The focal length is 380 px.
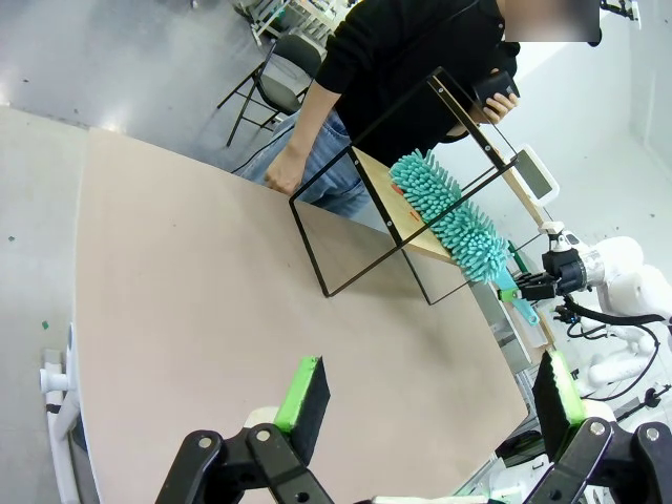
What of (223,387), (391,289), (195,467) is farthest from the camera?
(391,289)

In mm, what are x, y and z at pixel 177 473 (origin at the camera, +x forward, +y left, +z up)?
(72, 36, -49)

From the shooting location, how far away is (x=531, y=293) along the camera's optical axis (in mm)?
655

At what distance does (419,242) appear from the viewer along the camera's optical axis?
0.590m

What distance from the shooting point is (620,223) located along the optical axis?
2.757 metres

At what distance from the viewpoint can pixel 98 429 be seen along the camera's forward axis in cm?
25.0

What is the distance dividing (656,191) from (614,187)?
445 millimetres

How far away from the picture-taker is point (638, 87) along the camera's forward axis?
229.4 centimetres

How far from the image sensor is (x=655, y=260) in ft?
8.108

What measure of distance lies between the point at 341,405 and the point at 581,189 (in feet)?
11.663

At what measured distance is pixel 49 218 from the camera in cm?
104.9

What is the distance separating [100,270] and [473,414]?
30.54 inches

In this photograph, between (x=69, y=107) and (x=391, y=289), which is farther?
(x=69, y=107)

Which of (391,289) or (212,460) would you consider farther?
(391,289)

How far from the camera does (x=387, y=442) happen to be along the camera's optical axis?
516 millimetres

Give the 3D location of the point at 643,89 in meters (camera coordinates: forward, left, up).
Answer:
(2.255, -2.643, 1.446)

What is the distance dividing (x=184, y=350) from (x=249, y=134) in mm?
2045

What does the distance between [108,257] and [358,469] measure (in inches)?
15.53

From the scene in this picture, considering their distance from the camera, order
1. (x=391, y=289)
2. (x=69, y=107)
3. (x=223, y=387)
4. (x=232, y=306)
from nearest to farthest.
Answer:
(x=223, y=387) → (x=232, y=306) → (x=391, y=289) → (x=69, y=107)

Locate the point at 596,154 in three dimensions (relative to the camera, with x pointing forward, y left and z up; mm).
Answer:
(3033, -2570, 1013)

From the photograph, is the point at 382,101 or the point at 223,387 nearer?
the point at 223,387

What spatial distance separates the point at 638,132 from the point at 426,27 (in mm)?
3561

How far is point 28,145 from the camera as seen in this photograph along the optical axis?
108.2 cm
